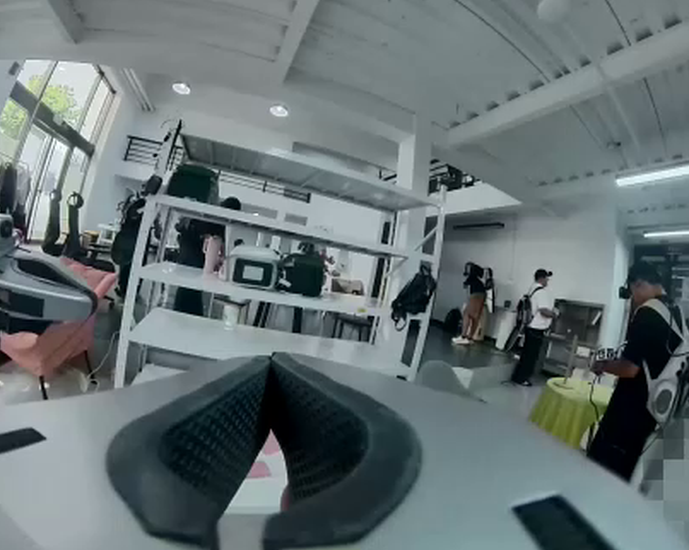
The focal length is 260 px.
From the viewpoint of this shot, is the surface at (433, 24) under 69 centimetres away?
no
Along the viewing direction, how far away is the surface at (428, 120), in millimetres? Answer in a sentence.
The depth of the surface at (428, 120) is 2457 millimetres.
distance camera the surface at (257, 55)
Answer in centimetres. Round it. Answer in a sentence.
In this image, the depth of the surface at (257, 55) is roughly 160 centimetres.
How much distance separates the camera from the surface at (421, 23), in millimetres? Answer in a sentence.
The depth of the surface at (421, 23) is 1275 millimetres.
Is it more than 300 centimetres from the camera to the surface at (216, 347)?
no
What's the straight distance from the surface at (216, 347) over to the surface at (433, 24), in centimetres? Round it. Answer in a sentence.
As the crow flies, the surface at (216, 347) to the surface at (433, 24) is 254 centimetres.
